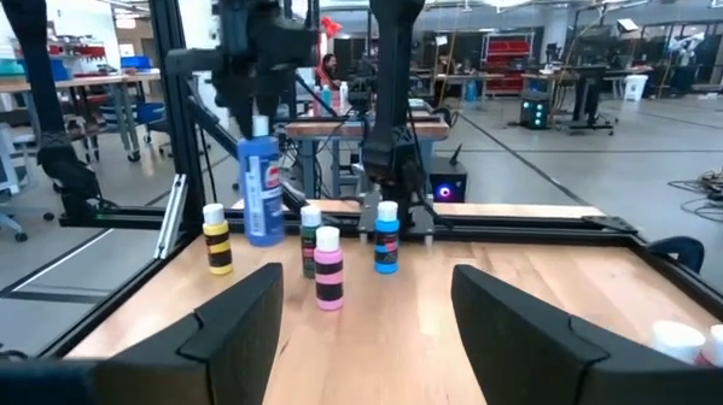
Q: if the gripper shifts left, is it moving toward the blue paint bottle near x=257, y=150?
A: yes
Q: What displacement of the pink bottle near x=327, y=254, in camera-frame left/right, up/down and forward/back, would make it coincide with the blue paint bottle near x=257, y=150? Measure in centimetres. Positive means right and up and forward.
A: [-8.3, 12.3, 0.9]
